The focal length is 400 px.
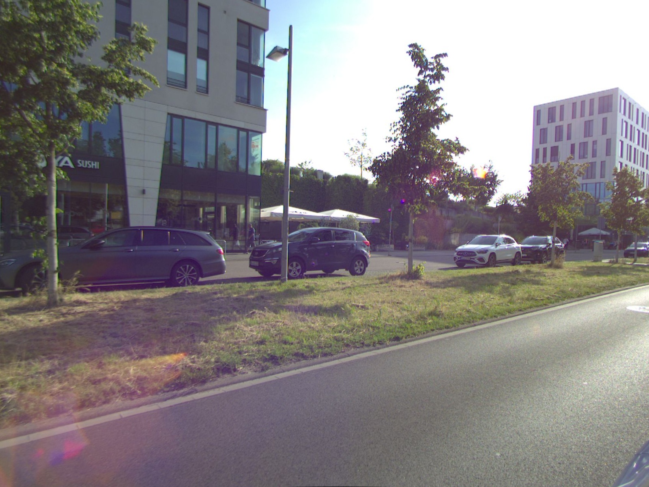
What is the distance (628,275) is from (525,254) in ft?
25.0

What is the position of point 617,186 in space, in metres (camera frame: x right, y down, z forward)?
(18.55, -3.47, 24.82)

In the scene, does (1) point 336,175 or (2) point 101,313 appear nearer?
(2) point 101,313

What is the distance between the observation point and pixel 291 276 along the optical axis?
478 inches

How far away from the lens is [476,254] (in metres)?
18.9

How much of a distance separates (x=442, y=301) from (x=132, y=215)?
16399 mm

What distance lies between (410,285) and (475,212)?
4223cm

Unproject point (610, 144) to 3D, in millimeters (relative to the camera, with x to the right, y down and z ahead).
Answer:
(46737, -15560, 64034)

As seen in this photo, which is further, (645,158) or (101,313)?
(645,158)

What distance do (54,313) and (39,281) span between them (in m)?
0.88

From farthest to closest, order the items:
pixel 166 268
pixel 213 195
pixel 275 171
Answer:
pixel 275 171
pixel 213 195
pixel 166 268

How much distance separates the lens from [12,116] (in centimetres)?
647

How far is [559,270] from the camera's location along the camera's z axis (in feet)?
52.3

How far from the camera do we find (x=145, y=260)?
9.61m

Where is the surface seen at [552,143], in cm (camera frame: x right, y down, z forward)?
(4112, -1734, 7092)

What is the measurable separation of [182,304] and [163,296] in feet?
3.28

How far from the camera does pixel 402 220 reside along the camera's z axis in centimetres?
4102

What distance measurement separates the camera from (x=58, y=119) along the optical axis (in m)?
6.37

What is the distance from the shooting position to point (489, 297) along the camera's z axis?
29.6 feet

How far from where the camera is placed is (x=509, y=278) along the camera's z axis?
1287 cm

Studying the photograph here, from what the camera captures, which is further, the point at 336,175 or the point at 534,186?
the point at 336,175

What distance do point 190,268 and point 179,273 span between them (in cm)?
31

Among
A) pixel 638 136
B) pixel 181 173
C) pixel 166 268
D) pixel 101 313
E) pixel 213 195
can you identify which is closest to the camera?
pixel 101 313
